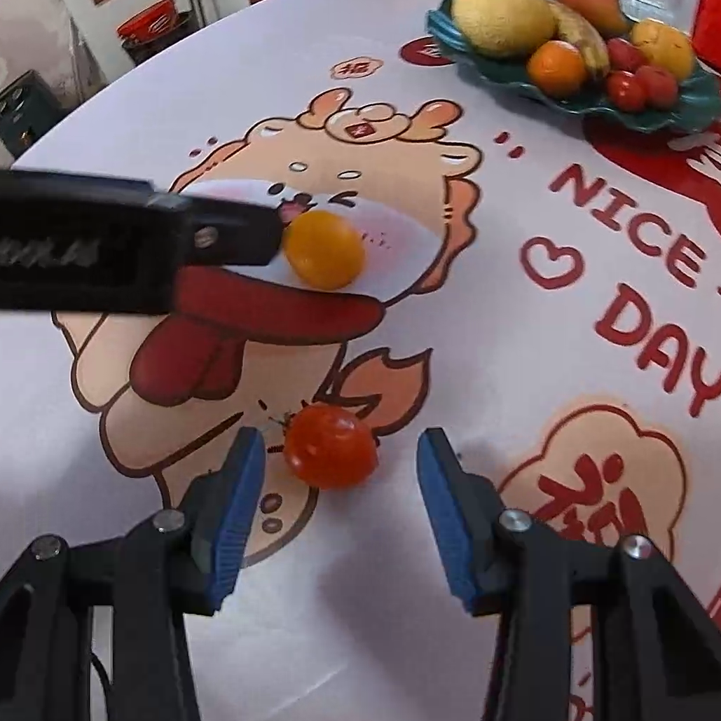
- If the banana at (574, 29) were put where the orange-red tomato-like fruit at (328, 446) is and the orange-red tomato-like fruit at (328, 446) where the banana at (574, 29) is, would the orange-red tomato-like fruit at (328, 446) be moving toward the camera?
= no
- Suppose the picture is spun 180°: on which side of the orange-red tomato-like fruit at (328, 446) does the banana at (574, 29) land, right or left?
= left
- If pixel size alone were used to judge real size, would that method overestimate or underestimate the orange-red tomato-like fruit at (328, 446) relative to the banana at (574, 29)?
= overestimate
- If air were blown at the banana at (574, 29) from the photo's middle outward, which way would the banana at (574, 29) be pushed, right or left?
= right
